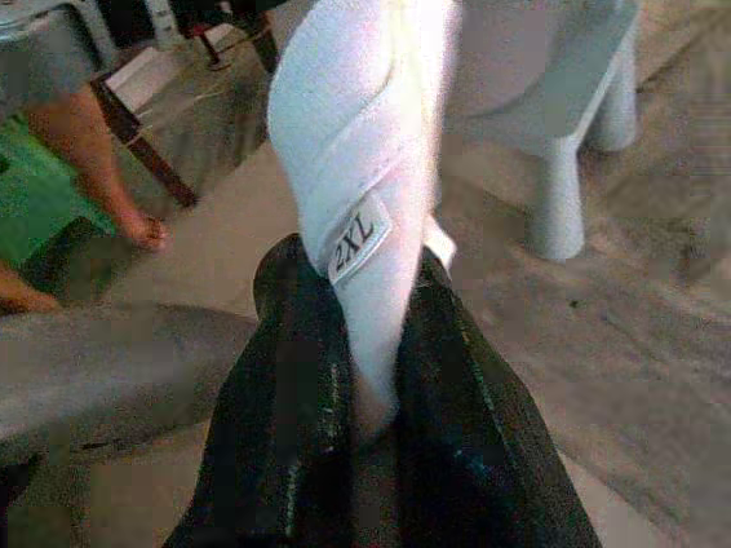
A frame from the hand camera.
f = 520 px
How far from the white garment @ (x=359, y=85) is the small sewn-in tag @ (x=367, y=225)? (in mm) Just the number.
=> 18
How much does the small sewn-in tag measure along its longest side? (in mm) Just the number.
=> 11
